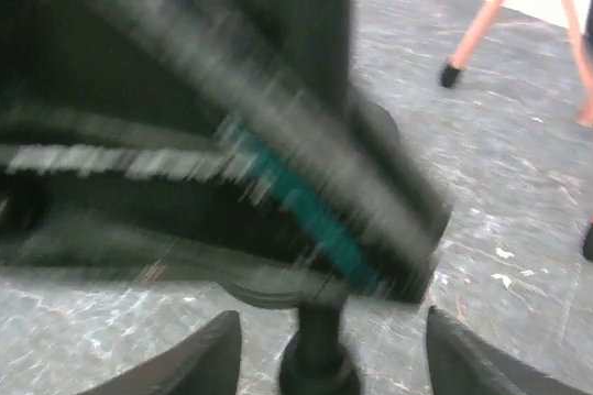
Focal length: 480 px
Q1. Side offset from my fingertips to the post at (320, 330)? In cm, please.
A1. Left: 0.3 cm.

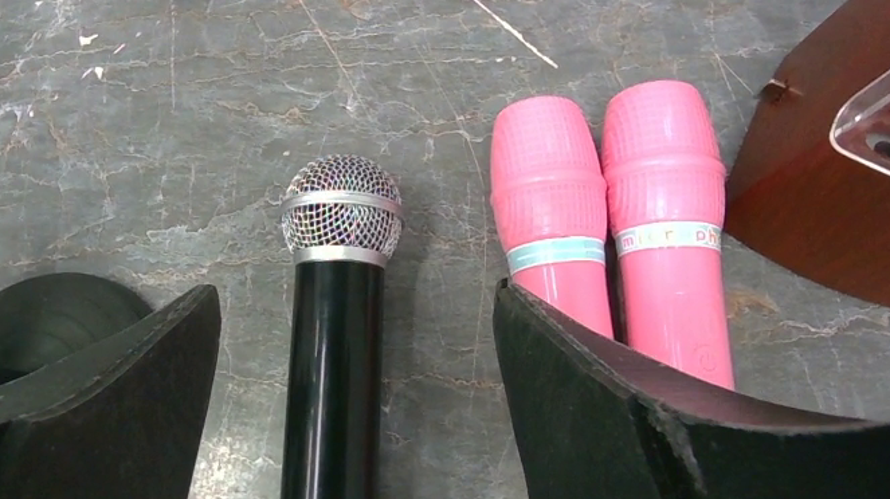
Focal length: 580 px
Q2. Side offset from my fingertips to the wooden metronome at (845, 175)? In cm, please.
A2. Right: 15.9 cm.

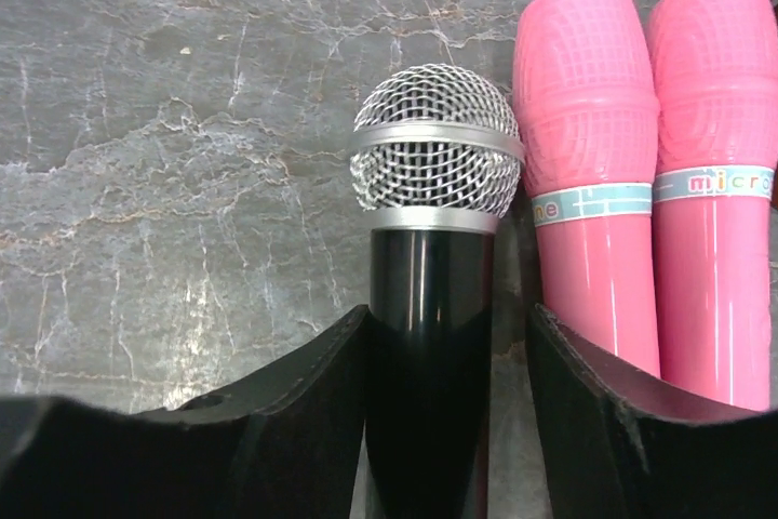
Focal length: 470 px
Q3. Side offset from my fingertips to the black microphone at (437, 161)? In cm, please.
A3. Left: 0.3 cm.

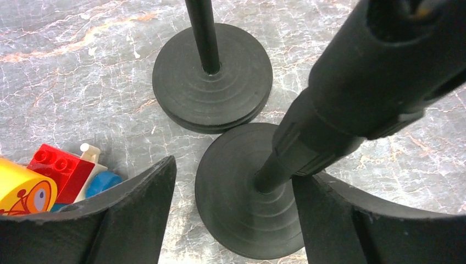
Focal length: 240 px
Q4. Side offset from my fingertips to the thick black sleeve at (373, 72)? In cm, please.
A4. Right: 2.7 cm.

